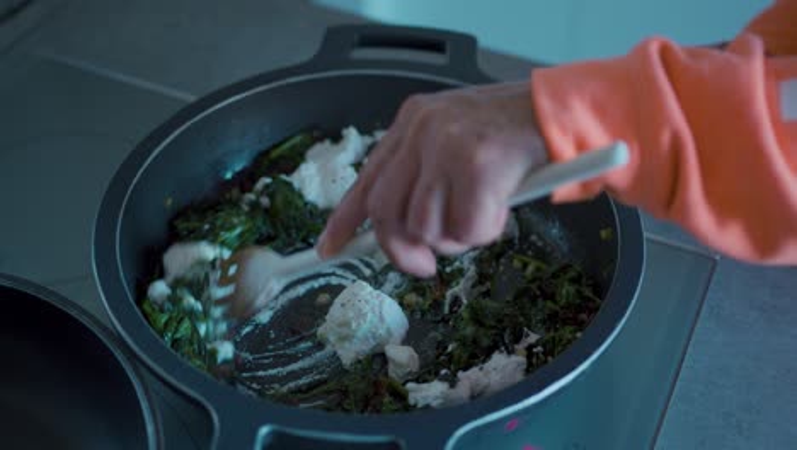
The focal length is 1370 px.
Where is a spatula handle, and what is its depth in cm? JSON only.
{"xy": [527, 186], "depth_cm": 59.8}
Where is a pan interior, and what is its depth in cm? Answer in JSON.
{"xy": [281, 120], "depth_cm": 87.9}
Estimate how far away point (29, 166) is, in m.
0.918
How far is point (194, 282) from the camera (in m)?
0.808
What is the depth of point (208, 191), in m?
0.869
